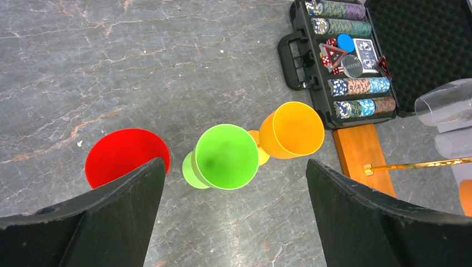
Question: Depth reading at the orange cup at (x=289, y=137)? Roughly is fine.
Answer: The camera is 42cm from the orange cup at (x=289, y=137).

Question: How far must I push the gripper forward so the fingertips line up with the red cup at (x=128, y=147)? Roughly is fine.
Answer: Around 9cm to go.

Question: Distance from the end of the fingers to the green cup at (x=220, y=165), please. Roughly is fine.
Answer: My estimate: 24cm.

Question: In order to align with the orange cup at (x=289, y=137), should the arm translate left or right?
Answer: Right, as far as I can tell.

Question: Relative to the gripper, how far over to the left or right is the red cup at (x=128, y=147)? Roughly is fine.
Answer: 13cm to the left, more or less.

